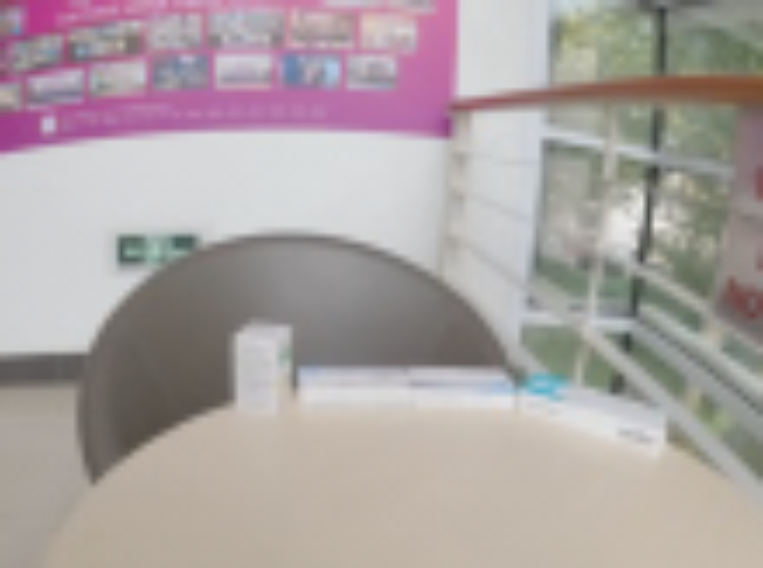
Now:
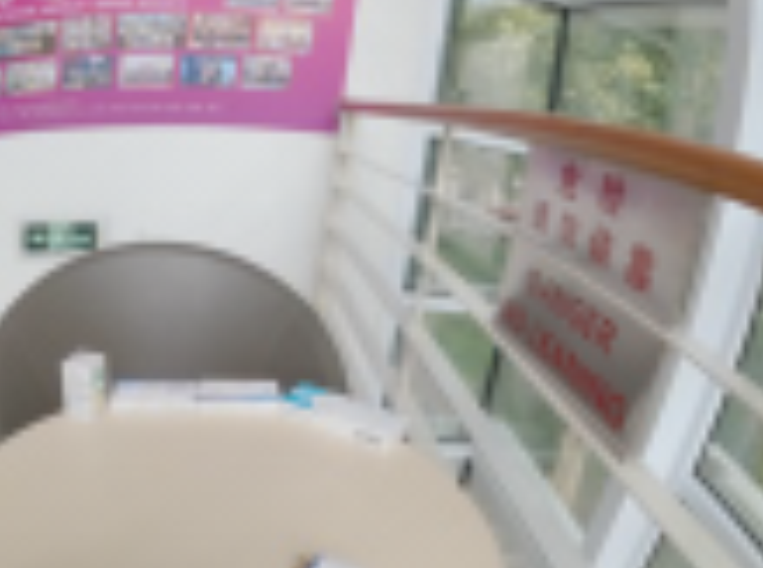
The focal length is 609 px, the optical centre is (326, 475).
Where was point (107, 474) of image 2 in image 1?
[318, 481]
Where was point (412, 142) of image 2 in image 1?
[534, 141]
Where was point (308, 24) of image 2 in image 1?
[412, 22]
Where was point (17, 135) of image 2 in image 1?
[105, 140]
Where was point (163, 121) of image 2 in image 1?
[265, 124]
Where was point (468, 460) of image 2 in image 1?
hidden
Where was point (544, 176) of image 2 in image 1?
out of view
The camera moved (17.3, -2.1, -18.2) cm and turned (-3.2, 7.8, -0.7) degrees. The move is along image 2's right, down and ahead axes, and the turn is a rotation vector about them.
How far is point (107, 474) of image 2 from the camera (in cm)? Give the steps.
Same point in image 1: (318, 481)
Lens distortion: too large to triangulate
Estimated depth ≈ 64.4 cm
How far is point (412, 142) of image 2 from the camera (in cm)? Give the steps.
Same point in image 1: (534, 141)
Lens distortion: too large to triangulate
Estimated depth ≈ 225.9 cm
